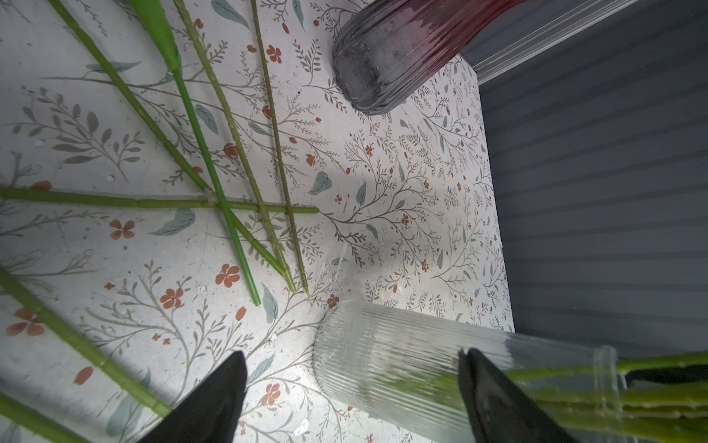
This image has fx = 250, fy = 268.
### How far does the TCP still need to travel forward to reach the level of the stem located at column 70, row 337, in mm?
around 28 mm

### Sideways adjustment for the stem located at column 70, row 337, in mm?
left by 143 mm

